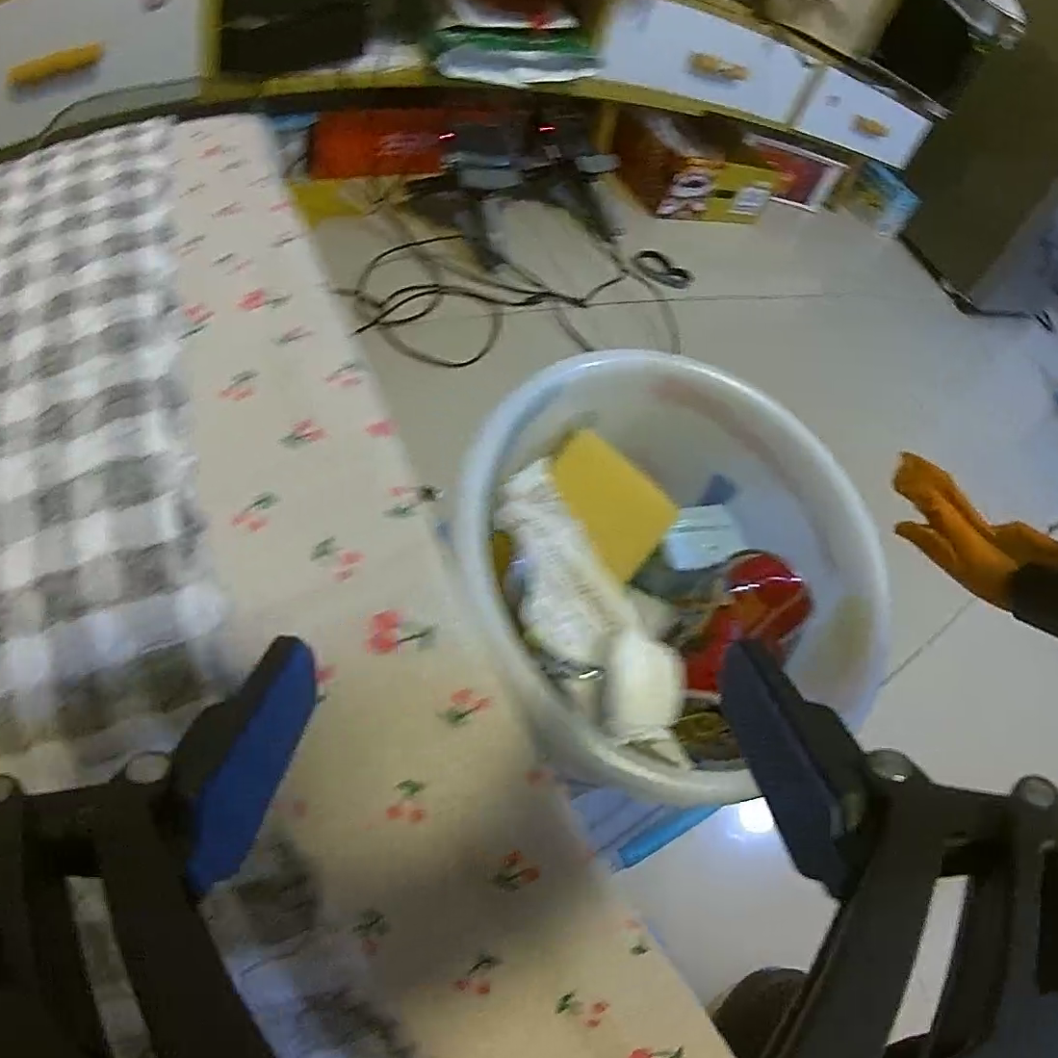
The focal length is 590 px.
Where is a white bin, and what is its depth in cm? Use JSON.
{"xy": [676, 365], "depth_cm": 25.5}
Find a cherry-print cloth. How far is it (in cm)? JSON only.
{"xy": [310, 425], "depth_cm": 19.3}
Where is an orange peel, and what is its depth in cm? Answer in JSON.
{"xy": [955, 522], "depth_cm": 14.1}
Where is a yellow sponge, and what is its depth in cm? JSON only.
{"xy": [618, 503], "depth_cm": 25.5}
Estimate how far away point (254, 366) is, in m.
0.20
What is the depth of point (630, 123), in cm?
89.3
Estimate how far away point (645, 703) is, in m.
0.18
